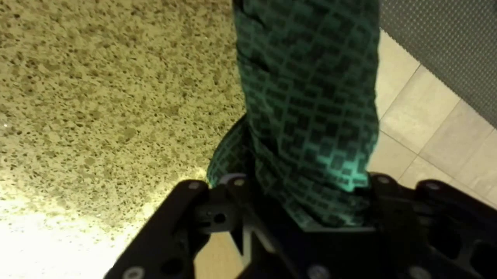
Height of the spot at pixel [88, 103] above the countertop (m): 0.000
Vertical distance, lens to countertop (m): 0.246
